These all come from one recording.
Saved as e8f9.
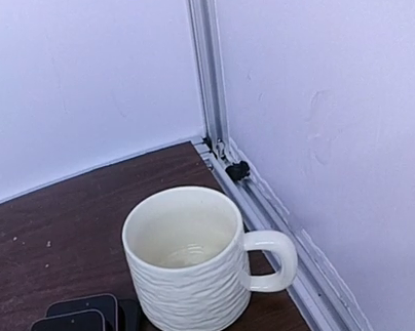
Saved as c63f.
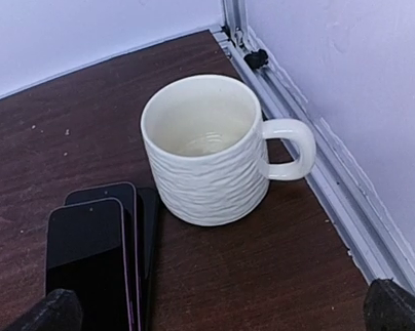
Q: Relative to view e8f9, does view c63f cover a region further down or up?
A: down
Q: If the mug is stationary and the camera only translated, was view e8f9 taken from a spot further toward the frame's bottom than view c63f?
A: no
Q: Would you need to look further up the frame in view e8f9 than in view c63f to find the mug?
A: no
